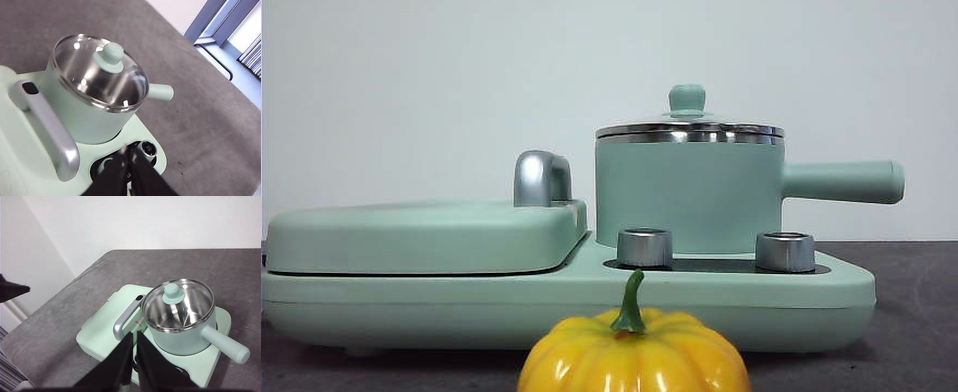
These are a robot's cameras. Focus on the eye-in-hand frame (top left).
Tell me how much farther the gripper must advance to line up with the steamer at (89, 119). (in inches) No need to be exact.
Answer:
9 in.
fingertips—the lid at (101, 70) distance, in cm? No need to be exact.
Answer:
28 cm.
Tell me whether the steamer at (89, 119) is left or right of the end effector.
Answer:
Left.
